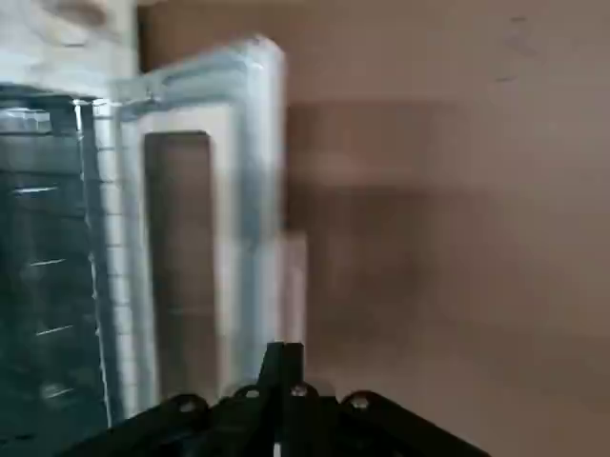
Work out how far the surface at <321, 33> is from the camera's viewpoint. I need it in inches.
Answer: ~8.5 inches
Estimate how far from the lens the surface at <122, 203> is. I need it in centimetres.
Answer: ~26.7 centimetres
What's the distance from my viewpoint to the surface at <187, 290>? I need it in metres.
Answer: ~0.288 metres
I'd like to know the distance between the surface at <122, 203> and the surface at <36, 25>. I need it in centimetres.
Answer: ~11.5 centimetres
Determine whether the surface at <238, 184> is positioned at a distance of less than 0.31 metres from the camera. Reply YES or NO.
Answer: YES
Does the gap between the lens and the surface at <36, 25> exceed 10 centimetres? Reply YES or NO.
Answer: YES
